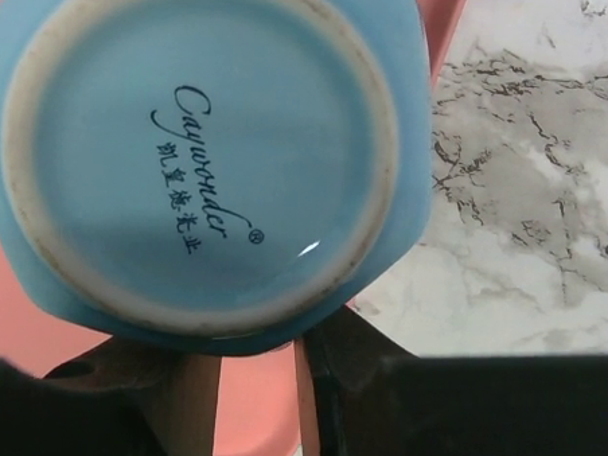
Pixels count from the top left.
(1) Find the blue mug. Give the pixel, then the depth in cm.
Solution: (x=202, y=143), 6.4 centimetres
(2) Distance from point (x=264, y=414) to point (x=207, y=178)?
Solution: 17.8 centimetres
